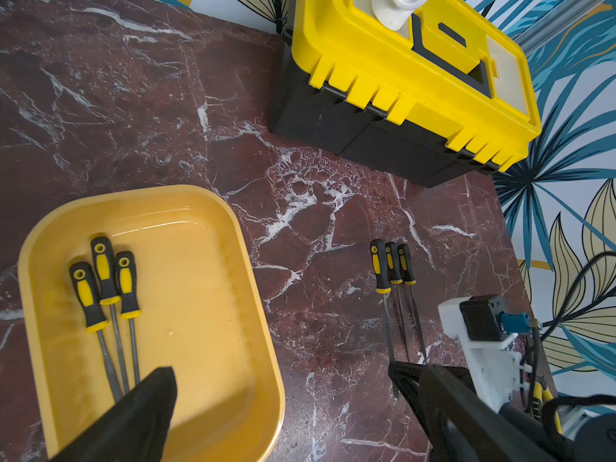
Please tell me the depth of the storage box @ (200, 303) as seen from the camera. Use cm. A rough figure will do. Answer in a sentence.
The storage box @ (200, 303) appears at a camera distance of 28 centimetres.
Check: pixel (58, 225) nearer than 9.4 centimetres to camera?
no
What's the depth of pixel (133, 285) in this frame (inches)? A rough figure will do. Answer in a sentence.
The estimated depth of pixel (133, 285) from the camera is 10 inches.
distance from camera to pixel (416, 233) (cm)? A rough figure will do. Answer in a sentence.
From the viewpoint of this photo, pixel (416, 233) is 47 centimetres away.
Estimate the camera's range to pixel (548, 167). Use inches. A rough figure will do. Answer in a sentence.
The z-distance from the camera to pixel (548, 167) is 23 inches.
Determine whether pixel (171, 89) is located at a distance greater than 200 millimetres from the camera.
yes
